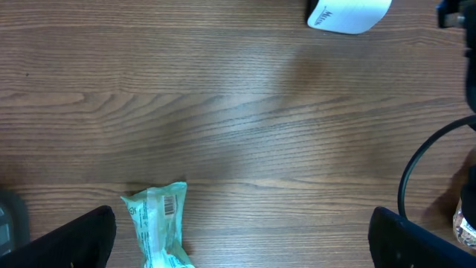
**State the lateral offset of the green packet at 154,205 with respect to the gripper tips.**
Around 0.108 metres to the left.

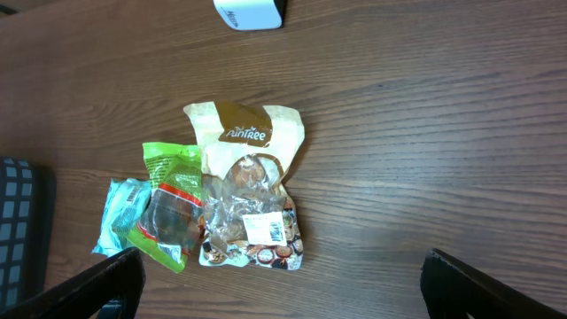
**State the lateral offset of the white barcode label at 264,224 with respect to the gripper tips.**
Around 0.020 metres to the left.

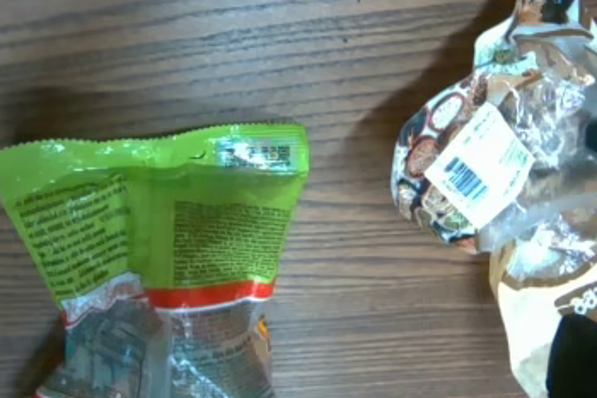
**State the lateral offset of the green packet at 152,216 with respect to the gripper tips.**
Around 0.047 metres to the left.

